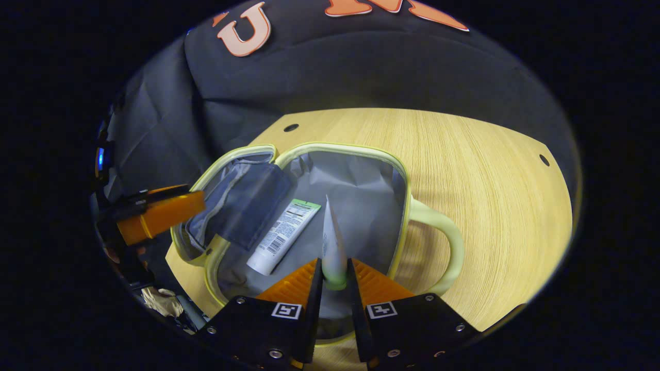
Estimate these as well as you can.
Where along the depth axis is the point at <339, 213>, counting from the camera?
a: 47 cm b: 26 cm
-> b
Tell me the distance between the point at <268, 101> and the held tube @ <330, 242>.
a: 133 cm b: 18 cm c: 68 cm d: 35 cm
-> c
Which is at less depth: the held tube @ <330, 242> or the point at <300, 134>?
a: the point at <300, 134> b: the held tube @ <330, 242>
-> b
